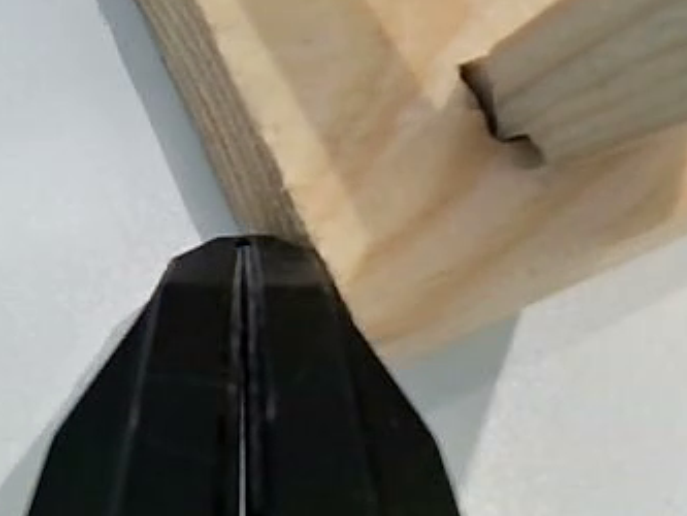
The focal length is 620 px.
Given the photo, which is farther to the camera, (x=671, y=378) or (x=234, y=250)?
(x=671, y=378)

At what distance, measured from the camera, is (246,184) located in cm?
10.5

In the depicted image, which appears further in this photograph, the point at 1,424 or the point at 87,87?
the point at 87,87

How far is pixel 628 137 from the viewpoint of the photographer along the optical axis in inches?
3.50

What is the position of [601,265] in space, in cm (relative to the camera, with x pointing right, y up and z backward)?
(4.1, -0.1, -10.9)

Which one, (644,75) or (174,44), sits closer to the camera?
(644,75)

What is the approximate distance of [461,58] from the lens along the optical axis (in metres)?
0.11

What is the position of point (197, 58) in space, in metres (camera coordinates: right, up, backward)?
(-0.025, 0.035, -0.105)

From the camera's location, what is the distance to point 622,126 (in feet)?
0.29

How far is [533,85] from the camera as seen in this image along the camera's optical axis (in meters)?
0.09

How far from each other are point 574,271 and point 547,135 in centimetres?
2.3

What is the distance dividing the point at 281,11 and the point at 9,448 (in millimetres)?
82

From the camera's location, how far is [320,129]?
3.77 inches

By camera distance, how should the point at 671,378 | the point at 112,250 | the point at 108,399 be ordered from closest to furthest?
1. the point at 108,399
2. the point at 112,250
3. the point at 671,378

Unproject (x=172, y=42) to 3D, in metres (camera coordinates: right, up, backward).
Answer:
(-0.032, 0.041, -0.113)

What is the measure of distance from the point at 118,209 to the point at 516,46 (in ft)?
0.23

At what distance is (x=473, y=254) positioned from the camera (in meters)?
0.10

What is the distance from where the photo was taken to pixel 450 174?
3.90 inches

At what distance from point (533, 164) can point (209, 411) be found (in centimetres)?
6.7

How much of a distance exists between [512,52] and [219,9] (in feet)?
0.15

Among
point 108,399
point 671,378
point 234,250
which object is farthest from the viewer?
point 671,378

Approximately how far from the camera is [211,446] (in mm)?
59

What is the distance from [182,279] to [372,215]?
0.103 ft
